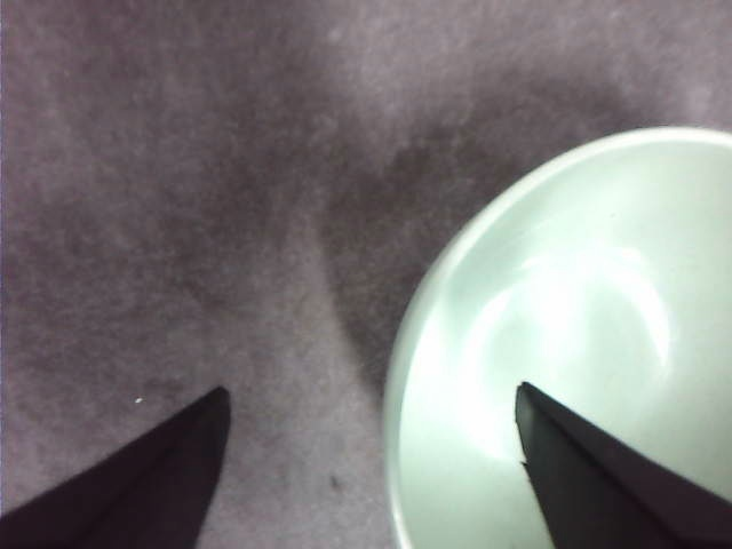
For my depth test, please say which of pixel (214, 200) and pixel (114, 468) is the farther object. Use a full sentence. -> Between pixel (114, 468) and pixel (214, 200), the one that lies farther from the camera is pixel (214, 200).
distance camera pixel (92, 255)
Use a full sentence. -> From where the picture was taken, pixel (92, 255) is about 0.147 meters away.
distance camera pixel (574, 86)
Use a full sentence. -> From where the picture was taken, pixel (574, 86) is about 0.169 meters away.
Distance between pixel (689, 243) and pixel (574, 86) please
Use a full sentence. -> Between pixel (689, 243) and pixel (574, 86), the distance is 0.061 meters.
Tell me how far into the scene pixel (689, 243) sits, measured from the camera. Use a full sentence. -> The estimated depth of pixel (689, 243) from the camera is 0.149 meters.
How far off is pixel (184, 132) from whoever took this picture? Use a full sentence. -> Measured from the camera, pixel (184, 132) is 0.149 meters away.
